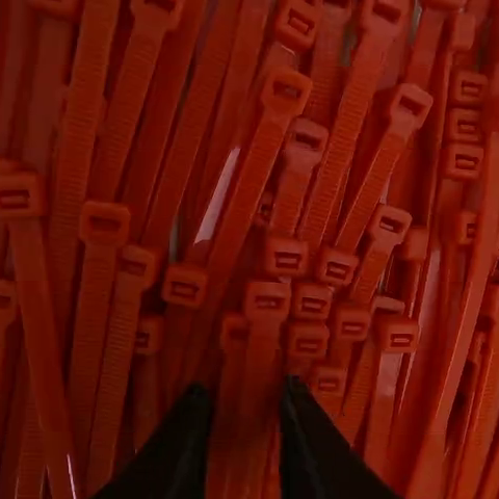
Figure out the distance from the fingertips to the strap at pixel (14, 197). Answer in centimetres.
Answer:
6.6
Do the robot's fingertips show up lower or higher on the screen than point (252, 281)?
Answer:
lower
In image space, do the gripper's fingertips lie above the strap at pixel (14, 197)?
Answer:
no
